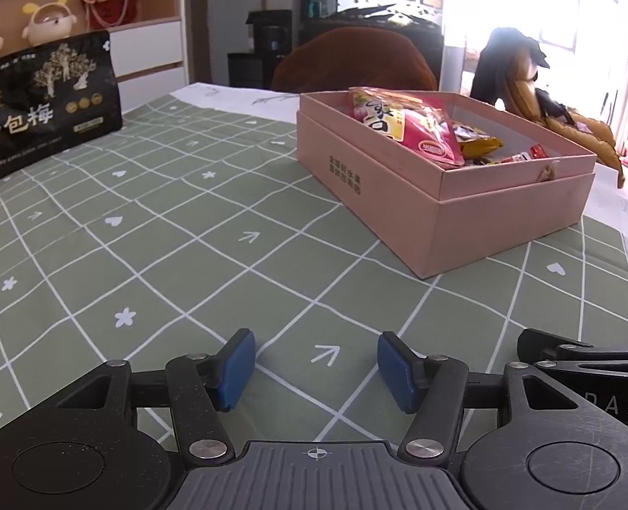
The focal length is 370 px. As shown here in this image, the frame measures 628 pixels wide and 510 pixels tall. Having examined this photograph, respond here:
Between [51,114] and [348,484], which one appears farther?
[51,114]

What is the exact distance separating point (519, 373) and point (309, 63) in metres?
1.125

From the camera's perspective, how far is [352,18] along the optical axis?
188.7cm

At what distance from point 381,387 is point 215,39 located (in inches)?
127.58

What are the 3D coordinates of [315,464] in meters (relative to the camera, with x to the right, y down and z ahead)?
(0.000, 0.037, 0.057)

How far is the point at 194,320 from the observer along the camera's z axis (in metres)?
0.182

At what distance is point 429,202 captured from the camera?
18.4cm

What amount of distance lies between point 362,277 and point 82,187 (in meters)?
0.289

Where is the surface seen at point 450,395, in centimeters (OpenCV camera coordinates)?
(3.3, 3.4, 8.0)

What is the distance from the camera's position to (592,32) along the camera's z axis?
2737 mm

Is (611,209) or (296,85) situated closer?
(611,209)

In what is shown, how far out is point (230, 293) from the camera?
7.84 inches

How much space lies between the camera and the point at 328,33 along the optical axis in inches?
38.93

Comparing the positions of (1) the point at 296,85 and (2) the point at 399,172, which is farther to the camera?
(1) the point at 296,85

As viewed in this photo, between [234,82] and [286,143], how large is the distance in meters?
2.117

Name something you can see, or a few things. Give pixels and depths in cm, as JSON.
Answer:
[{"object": "green checked tablecloth", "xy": [158, 234], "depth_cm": 24.4}, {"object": "black snack bag", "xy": [42, 107], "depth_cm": 37.4}, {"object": "red-pink packet", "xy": [408, 126], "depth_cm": 27.2}, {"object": "pink box", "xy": [472, 219], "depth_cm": 19.7}]

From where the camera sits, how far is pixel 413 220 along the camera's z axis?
0.663 ft

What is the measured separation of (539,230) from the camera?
24.3cm
